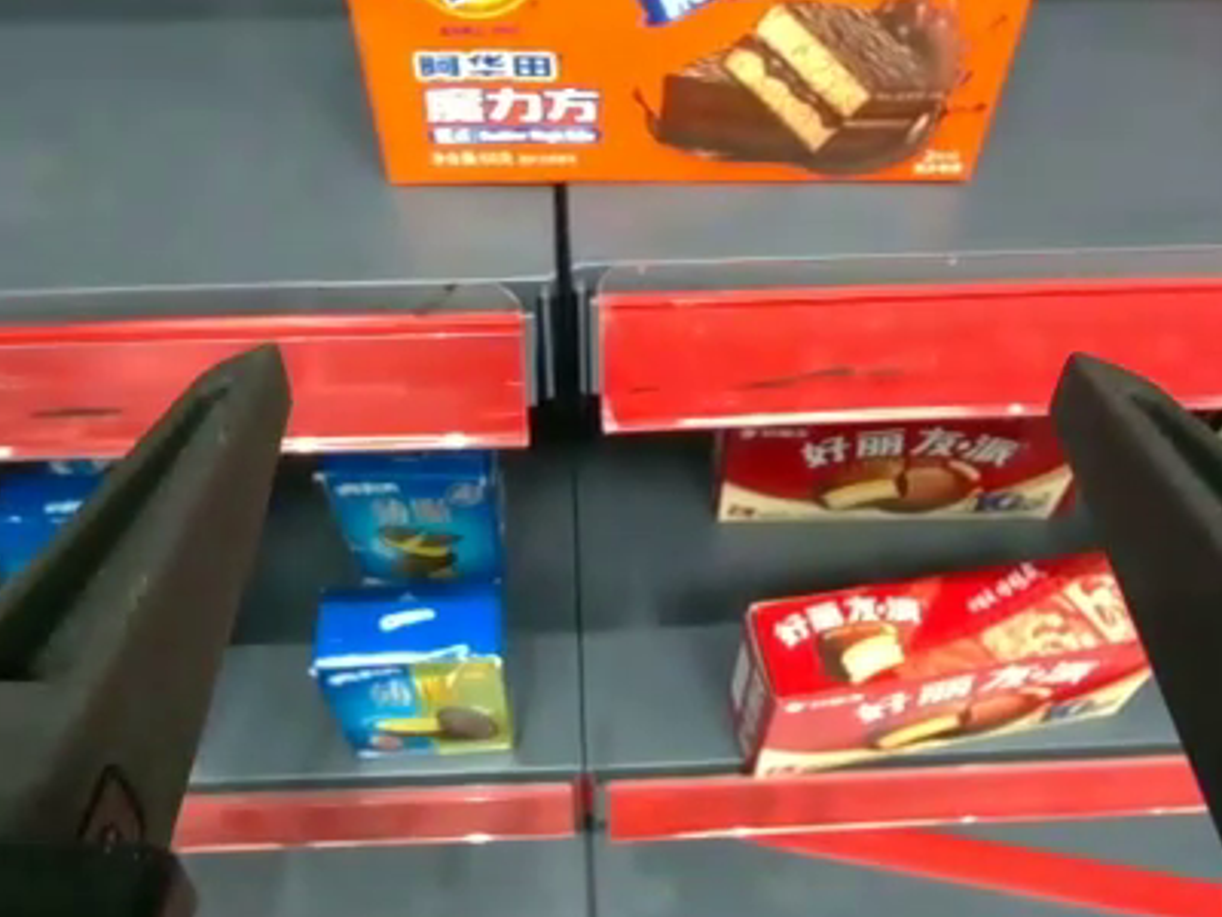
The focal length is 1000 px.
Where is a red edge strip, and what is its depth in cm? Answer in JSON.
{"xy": [499, 811], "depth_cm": 60.0}
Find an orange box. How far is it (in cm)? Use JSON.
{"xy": [643, 19], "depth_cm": 26.5}
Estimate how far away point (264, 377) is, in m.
0.113
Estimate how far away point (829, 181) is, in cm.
30.6
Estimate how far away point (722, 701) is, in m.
0.622
